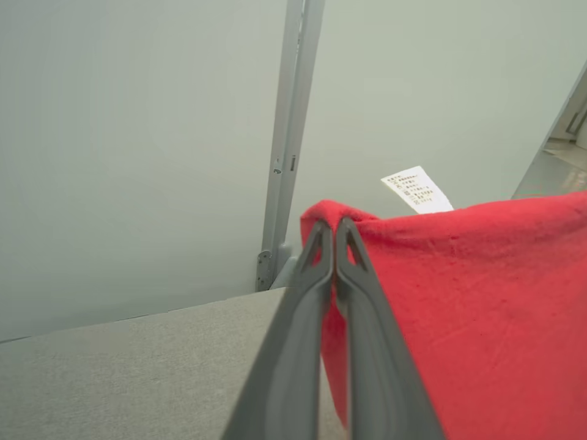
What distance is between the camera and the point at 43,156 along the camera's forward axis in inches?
17.89

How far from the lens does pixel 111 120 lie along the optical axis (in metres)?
0.465

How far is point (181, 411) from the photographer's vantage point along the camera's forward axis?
0.346 m

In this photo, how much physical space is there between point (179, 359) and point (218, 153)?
0.327 metres

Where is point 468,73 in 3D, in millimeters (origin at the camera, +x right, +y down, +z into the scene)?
(420, -353, 661)

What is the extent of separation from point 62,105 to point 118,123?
0.071 meters

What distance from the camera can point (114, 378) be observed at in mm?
372

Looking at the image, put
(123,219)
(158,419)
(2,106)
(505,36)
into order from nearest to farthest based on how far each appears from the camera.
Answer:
(158,419) → (2,106) → (123,219) → (505,36)

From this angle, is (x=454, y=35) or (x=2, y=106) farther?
(x=454, y=35)

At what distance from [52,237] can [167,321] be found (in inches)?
9.90

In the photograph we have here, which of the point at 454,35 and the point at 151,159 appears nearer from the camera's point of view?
the point at 151,159

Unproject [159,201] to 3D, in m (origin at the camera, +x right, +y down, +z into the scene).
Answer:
(-0.236, -0.033, 0.555)

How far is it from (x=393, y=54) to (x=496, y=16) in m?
0.284

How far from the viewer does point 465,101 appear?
69.3 centimetres

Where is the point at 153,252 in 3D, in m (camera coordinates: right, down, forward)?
(-0.264, 0.062, 0.596)

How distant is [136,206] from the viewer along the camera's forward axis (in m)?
0.545

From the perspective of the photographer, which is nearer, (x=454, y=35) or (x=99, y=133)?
(x=99, y=133)

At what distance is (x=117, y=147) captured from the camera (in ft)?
1.598

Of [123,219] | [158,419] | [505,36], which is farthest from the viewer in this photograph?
[505,36]

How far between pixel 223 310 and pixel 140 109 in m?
0.336

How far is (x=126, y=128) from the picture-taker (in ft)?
1.566

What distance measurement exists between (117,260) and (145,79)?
323 mm

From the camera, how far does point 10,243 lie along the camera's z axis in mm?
491
